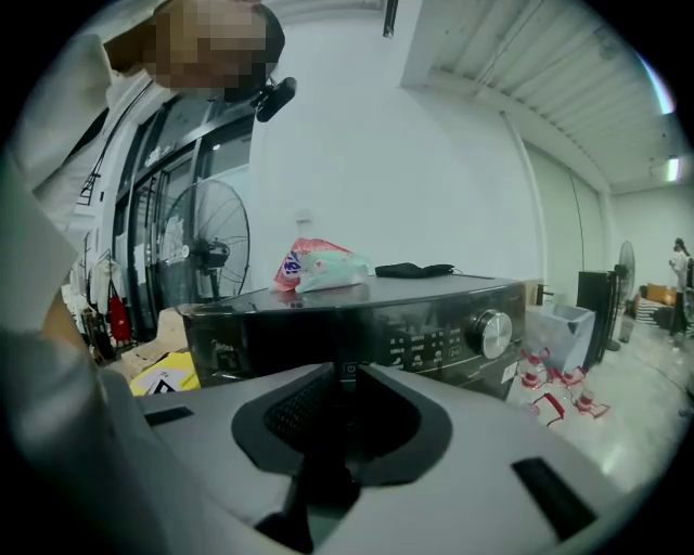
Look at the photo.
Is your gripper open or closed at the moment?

It's open.

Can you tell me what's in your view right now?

Your gripper is in front of a dark appliance with a silver dial and a plastic packet on top, in a white-walled room with fans, red-handled items on the floor and a person leaning in at the left.

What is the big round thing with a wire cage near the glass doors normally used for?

It is a fan, used to blow air around and keep people cool.

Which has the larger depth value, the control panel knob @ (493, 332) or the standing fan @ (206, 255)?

standing fan

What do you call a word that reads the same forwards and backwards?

A word that reads the same in both directions is called a palindrome.

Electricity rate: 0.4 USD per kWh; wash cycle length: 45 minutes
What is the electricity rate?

0.4 USD per kWh

